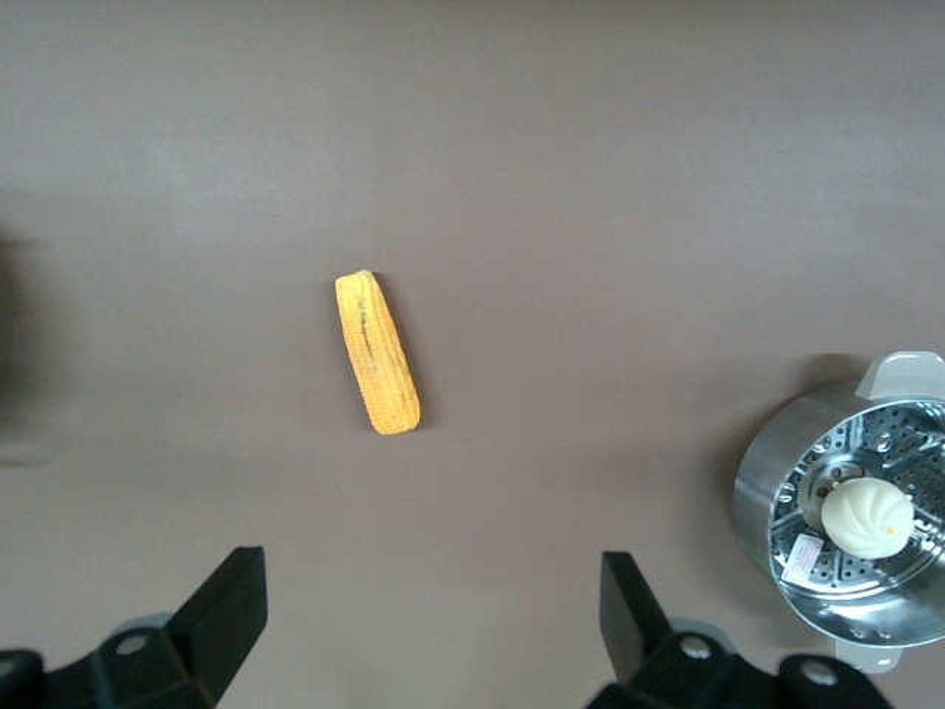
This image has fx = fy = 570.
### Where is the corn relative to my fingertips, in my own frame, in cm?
7.6 cm left / 2.2 cm up / 35.6 cm forward

